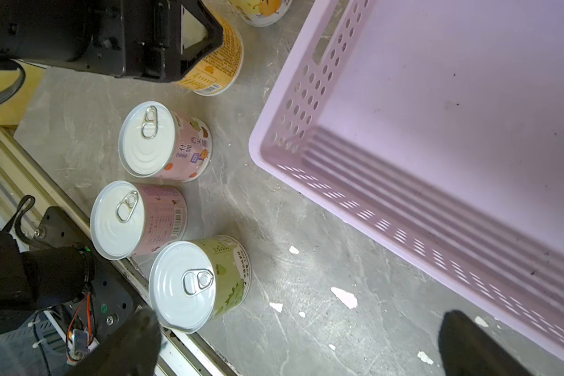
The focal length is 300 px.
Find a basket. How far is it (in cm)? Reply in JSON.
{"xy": [482, 114], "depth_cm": 26.4}
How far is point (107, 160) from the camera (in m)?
0.408
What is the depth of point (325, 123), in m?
0.311
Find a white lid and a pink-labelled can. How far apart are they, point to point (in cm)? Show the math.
White lid: pixel (146, 138), depth ≈ 31.2 cm
Pink-labelled can: pixel (137, 213), depth ≈ 30.3 cm
Gap across the image ≈ 7.1 cm
Depth gap = 31.2 − 30.3 = 0.9 cm
Total distance = √(gap across the image² + depth gap²) = √(7.1² + 0.9²) = 7.2 cm
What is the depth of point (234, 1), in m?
0.321
